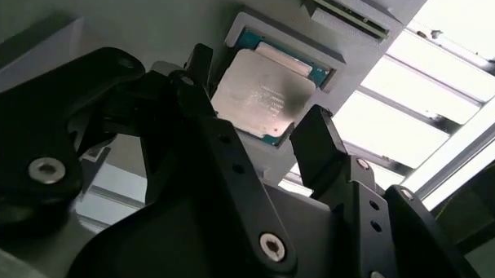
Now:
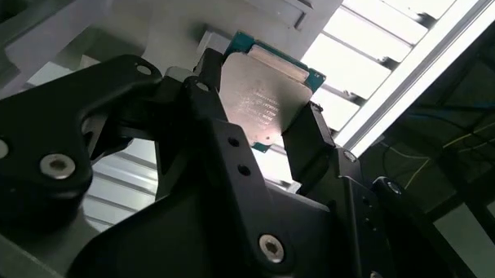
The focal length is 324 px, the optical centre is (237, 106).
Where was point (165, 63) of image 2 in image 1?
hidden
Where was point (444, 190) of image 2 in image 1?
[480, 217]
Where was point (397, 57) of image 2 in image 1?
[459, 118]
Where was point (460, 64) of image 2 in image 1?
out of view
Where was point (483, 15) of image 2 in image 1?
out of view
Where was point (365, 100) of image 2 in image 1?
[413, 169]
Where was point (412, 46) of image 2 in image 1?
[481, 105]
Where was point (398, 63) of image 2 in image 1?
[459, 126]
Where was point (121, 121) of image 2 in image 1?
on the gripper
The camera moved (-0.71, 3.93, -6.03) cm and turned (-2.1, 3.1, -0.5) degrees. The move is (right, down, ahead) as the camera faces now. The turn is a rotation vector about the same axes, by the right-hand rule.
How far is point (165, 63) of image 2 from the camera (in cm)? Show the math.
In image 1: hidden, so can't triangulate
Depth ~ 25.2 cm
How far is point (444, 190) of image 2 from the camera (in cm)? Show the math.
In image 1: (480, 217)
Lens distortion: small
With the camera's turn undone = (480, 217) rotated by (2.1, -3.1, 0.5) degrees = (450, 202)
Shift in y = 202 - 190 = 12 px
Pixels from centre = 202 - 106 = 96 px
Depth = (focal length * move down - pixels from centre * move ahead) / shift = (324 * 3.93 - 96 * (-6.03)) / 12 = (1273.32 - (-578.88)) / 12 = 1852.2 / 12 = 154.3 cm
